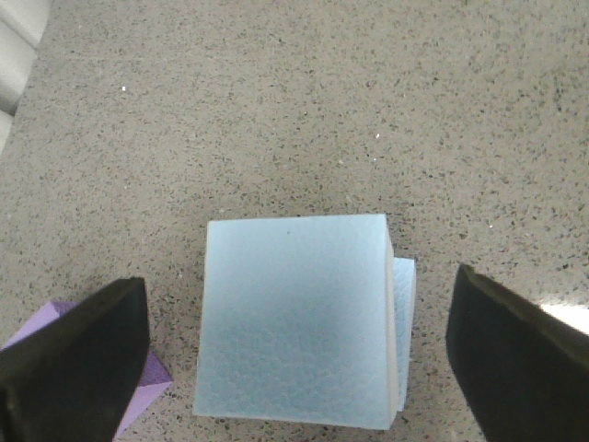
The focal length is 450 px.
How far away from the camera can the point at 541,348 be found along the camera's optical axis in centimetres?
7.5

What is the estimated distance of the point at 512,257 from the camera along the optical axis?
23.8 centimetres

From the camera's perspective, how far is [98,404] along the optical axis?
8.2 centimetres

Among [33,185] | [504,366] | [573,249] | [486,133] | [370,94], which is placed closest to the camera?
[504,366]

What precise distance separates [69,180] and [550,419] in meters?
0.330

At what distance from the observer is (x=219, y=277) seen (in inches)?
5.75

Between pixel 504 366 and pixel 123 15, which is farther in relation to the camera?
pixel 123 15

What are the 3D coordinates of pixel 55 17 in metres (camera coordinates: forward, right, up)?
(0.382, -0.201, 0.154)

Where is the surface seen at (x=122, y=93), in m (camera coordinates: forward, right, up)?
(0.339, -0.129, 0.080)

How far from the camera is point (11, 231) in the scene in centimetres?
32.7

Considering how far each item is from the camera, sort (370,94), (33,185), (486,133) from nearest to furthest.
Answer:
(486,133) → (370,94) → (33,185)

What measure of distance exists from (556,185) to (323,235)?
16.7 cm

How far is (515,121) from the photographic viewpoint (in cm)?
25.8

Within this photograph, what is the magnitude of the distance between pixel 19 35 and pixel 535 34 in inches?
14.97

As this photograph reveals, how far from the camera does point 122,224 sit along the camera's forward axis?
0.305 metres

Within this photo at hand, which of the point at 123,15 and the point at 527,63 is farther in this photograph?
the point at 123,15

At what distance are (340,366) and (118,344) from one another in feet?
0.214

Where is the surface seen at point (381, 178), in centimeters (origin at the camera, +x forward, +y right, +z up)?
(26.8, 5.1, 1.3)

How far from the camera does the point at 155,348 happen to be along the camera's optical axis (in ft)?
0.895

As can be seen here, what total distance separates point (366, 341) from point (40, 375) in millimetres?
86

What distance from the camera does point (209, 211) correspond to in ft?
0.955

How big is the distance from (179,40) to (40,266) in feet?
0.619

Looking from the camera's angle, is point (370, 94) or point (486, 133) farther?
point (370, 94)
